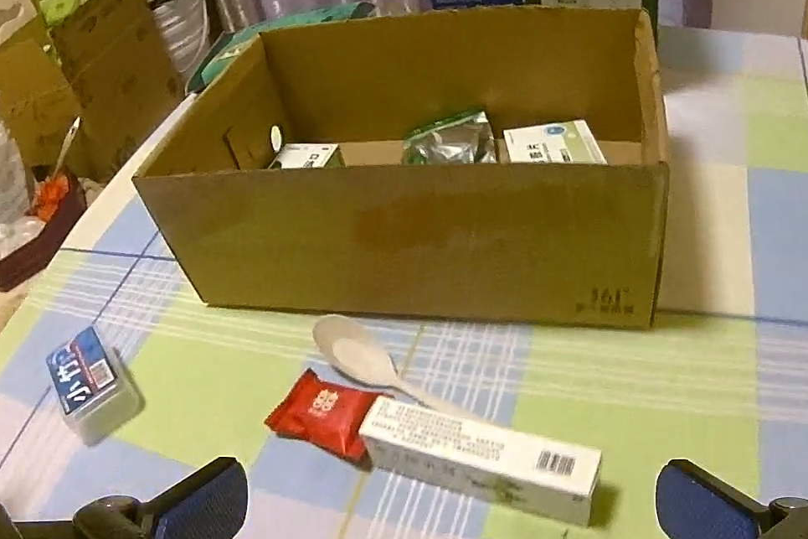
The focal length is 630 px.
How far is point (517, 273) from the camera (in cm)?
36.6
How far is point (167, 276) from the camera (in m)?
0.487
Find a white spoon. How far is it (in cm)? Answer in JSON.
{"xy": [362, 364], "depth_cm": 39.1}
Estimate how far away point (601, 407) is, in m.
0.353
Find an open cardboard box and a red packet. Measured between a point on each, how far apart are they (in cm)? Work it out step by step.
Open cardboard box: at (421, 238), depth ≈ 35.8 cm
Red packet: at (321, 414), depth ≈ 35.3 cm
Difference in the image plane ≈ 11.7 cm
Depth difference = 35.8 - 35.3 = 0.5 cm
Total distance = √(difference in the image plane² + depth difference²) = √(11.7² + 0.5²) = 11.7 cm
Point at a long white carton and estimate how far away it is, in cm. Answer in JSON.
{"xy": [484, 460], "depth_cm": 30.0}
